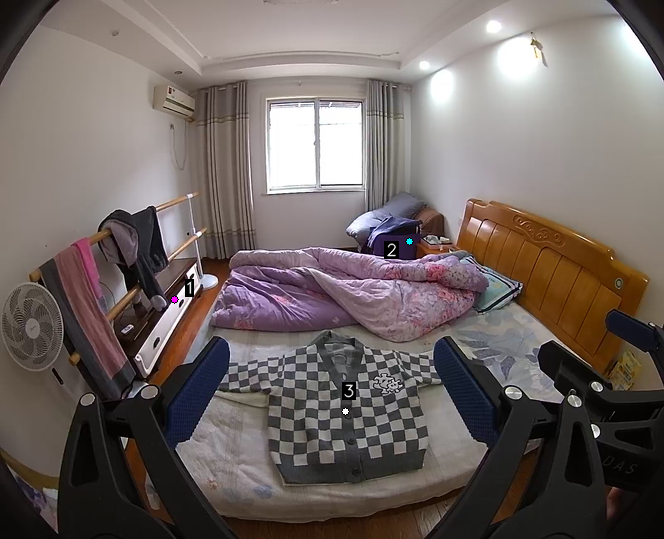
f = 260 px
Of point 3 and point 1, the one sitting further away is point 1.
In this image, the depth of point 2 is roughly 2.51m.
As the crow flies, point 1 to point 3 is 1.75m.
